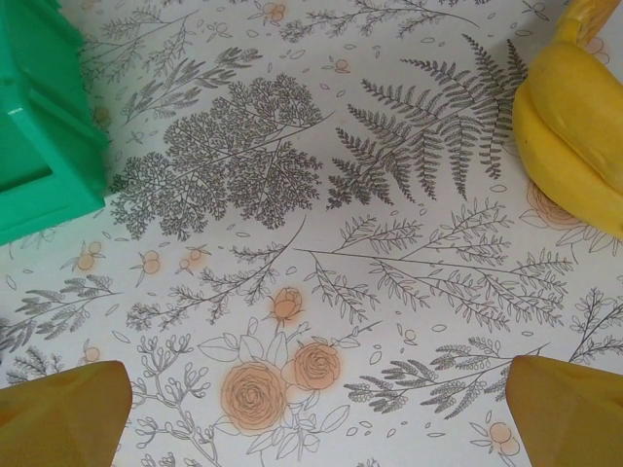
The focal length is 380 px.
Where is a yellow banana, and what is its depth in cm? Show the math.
Position in the image: (555, 167)
Edge pixels: (540, 189), (578, 156)
Size in pixels = sqrt((578 - 540)**2 + (189 - 156)**2) = 50 px
Physical size ~ 2.7 cm
Distance from the camera = focal length * physical size / size in pixels = 380 * 2.7 / 50 = 20.5 cm
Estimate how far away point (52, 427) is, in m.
0.07
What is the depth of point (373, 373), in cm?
21.5
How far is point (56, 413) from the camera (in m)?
0.07
